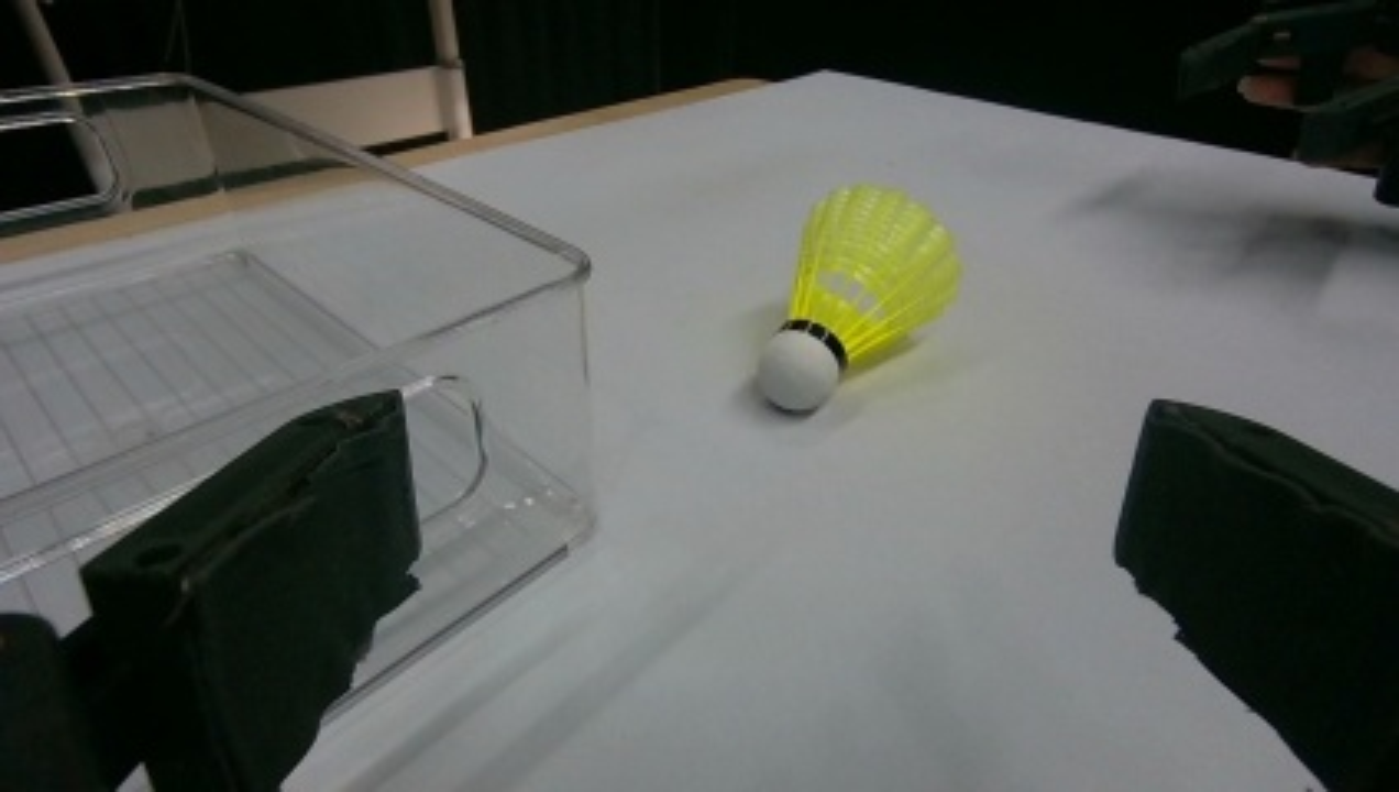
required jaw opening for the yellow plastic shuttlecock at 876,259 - 0.048 meters
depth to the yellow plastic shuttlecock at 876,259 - 0.251 meters
